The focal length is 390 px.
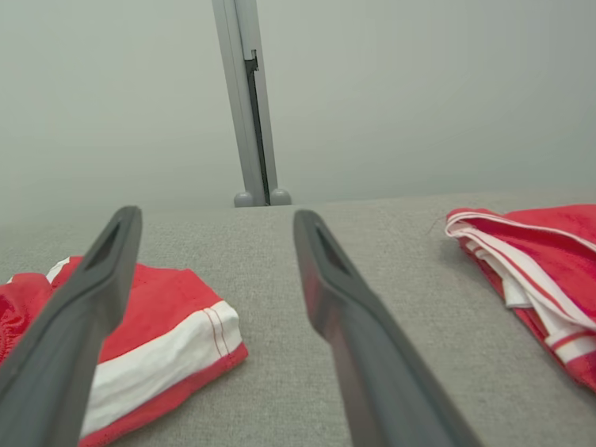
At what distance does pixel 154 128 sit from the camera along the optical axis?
68.6 centimetres

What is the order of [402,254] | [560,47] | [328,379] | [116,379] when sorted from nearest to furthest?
[116,379]
[328,379]
[402,254]
[560,47]

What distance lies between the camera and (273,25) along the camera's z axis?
603 mm

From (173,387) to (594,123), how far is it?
73.9cm

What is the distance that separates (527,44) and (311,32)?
315mm

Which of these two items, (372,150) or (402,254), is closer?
(402,254)

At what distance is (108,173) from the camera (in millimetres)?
734

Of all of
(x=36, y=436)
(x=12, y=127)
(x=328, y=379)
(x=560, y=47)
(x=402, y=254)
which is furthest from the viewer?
(x=12, y=127)

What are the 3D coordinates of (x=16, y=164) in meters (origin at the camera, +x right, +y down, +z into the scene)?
(-0.601, -0.125, 0.732)

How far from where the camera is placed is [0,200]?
0.780 metres

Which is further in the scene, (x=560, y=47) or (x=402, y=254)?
(x=560, y=47)

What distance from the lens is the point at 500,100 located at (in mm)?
657

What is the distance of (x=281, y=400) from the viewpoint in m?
0.230

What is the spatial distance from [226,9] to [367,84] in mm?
257

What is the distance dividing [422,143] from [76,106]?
632mm

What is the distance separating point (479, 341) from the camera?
26.6cm

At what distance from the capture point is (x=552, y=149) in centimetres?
69.5

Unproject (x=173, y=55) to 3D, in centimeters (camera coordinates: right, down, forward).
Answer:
(-20.9, -28.8, 62.3)

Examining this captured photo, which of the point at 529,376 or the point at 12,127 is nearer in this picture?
the point at 529,376

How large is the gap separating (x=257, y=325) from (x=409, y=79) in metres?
0.513

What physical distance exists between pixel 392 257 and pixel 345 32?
41.7 centimetres

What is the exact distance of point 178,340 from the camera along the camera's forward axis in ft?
0.710

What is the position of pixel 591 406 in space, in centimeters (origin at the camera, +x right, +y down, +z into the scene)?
(15.0, 9.4, 23.0)
